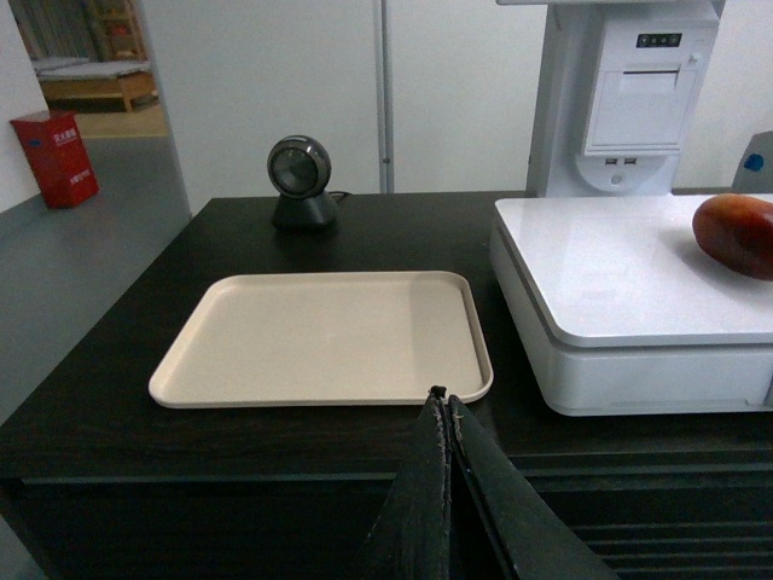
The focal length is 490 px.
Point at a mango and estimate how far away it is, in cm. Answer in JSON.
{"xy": [737, 236], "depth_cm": 39.3}
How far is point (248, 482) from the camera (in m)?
0.379
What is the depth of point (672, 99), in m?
0.558
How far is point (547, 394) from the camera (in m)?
0.378
